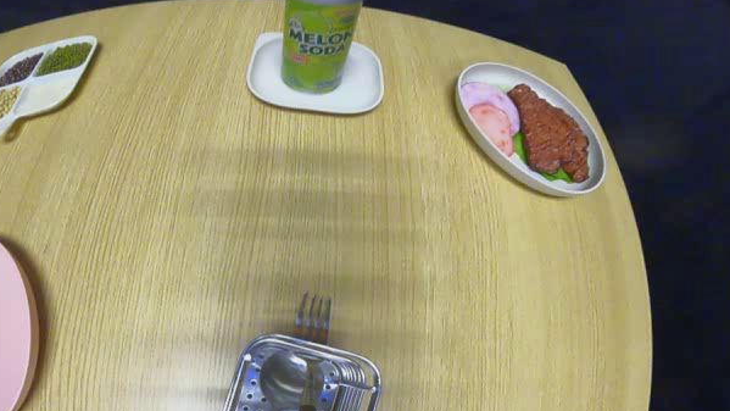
- the spot at pixel x=176, y=223 → the spot at pixel x=226, y=322 length (centimeters): 10.3
- the spot at pixel x=474, y=34 → the spot at pixel x=500, y=400 length (centimeters): 55.8
- the spot at pixel x=89, y=60 → the spot at pixel x=564, y=343 length (centimeters): 60.3
- farthest of the spot at pixel x=500, y=400 and the spot at pixel x=89, y=60: spot at pixel x=89, y=60
- camera proximity the spot at pixel x=474, y=34 vs the spot at pixel x=176, y=223: spot at pixel x=176, y=223
- depth at the spot at pixel x=226, y=322 (centimeters): 26.5
- the spot at pixel x=21, y=81 camera depth (centimeters): 33.1
- the spot at pixel x=564, y=343 depth (from camera) (centimeters): 31.9
